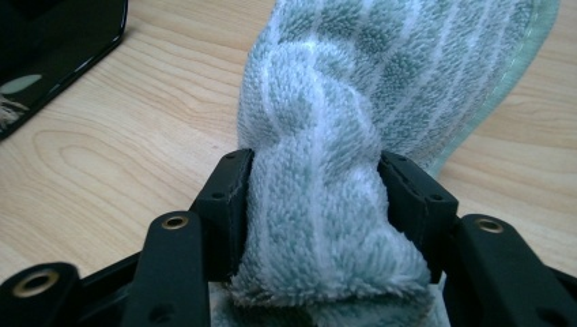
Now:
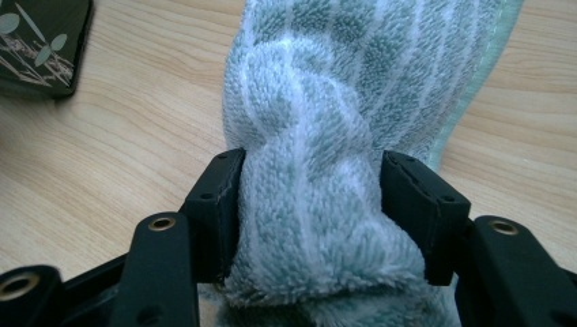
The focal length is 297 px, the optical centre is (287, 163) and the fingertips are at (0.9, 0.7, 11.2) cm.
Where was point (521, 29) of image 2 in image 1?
[535, 74]
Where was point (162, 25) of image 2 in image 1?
[162, 58]
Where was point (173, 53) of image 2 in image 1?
[173, 91]
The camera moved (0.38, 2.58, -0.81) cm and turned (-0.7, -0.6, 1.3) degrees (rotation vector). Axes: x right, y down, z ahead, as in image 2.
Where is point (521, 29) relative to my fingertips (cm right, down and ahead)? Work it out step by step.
Match in image 1: (535, 74)
Lens distortion: small
Corrected for the turn = (535, 74) rotated by (0.7, 0.6, -1.3) degrees = (539, 64)
Parallax in y = 64 − 29 = 35 px
Pixels from centre = 64 − 163 = -99 px
Depth = (focal length × move down − pixels from centre × move ahead) ÷ parallax = (297 × 2.58 − (-99) × (-0.81)) ÷ 35 = (766.26 − 80.19) ÷ 35 = 686.07 ÷ 35 = 19.6 cm
Right of the camera ≈ 15.6 cm
Down from the camera ≈ -8.9 cm
From the fingertips = (right, down, depth) − fingertips = (15.6, -8.9, 19.6) − (0.9, 0.7, 11.2) = (14.7, -9.6, 8.4) cm
Is that point where the fingertips would close? no
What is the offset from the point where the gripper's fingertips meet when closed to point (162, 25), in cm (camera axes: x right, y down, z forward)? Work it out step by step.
Match in image 1: (162, 58)
Lens distortion: small
Corrected for the turn = (162, 58) rotated by (0.7, 0.6, -1.3) degrees = (163, 57)
Parallax in y = 57 − 25 = 32 px
Pixels from centre = 57 − 163 = -106 px
Depth = (focal length × move down − pixels from centre × move ahead) ÷ parallax = (297 × 2.58 − (-106) × (-0.81)) ÷ 32 = (766.26 − 85.86) ÷ 32 = 680.4 ÷ 32 = 21.3 cm
Right of the camera = (x − centre x) × depth ÷ focal length = (162 − 287) × 21.3 ÷ 297 = -9.0 cm
Down from the camera = (y − centre y) × depth ÷ focal length = (25 − 163) × 21.3 ÷ 297 = -9.9 cm
From the fingertips = (right, down, depth) − fingertips = (-9.0, -9.9, 21.3) − (0.9, 0.7, 11.2) = (-9.9, -10.6, 10.1) cm
Is that point where the fingertips would close? no
